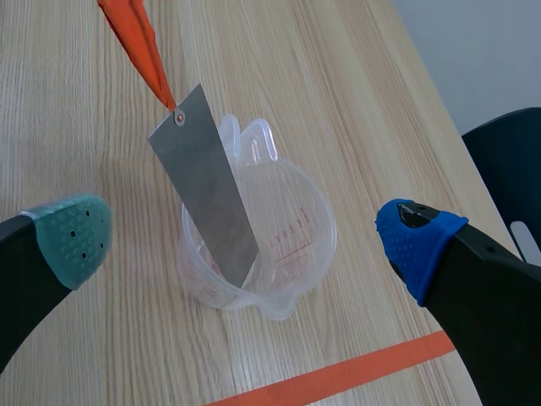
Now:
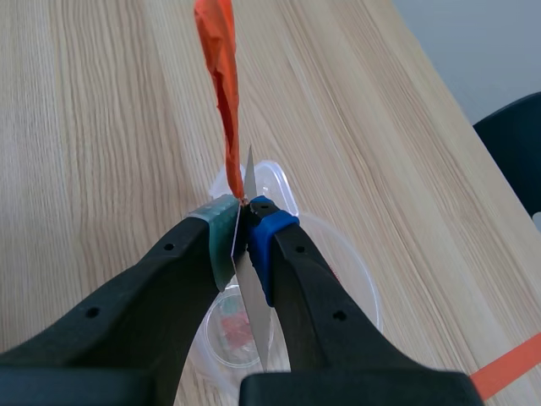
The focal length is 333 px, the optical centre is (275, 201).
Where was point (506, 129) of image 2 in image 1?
[491, 140]
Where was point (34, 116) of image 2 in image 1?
[72, 70]
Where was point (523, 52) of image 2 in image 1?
[521, 75]
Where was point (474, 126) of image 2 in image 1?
[463, 136]
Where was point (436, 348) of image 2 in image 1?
[395, 309]
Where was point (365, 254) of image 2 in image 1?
[342, 222]
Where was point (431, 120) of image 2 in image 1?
[419, 121]
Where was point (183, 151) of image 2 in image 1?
hidden
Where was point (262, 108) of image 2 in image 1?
[265, 90]
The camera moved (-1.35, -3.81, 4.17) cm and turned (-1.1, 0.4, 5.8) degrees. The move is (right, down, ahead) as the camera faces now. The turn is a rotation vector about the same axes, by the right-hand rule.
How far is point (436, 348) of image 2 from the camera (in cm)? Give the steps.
Same point in image 1: (395, 309)
Lens distortion: small
Without the rotation = (395, 309) rotated by (1.1, -0.4, -5.8) degrees = (402, 289)
Disparity in y = 289 - 348 = -59 px
Pixels from centre = 289 - 201 = 88 px
Depth = (focal length * move down - pixels from centre * move ahead) / disparity = (333 * (-3.81) - 88 * 4.17) / (-59) = (-1268.73 - 366.96) / (-59) = -1635.69 / (-59) = 27.7 cm
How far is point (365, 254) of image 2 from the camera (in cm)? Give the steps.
Same point in image 1: (342, 222)
Lens distortion: small
Without the rotation = (342, 222) rotated by (1.1, -0.4, -5.8) degrees = (341, 209)
Disparity in y = 209 - 254 = -45 px
Pixels from centre = 209 - 201 = 8 px
Depth = (focal length * move down - pixels from centre * move ahead) / disparity = (333 * (-3.81) - 8 * 4.17) / (-45) = (-1268.73 - 33.36) / (-45) = -1302.09 / (-45) = 28.9 cm
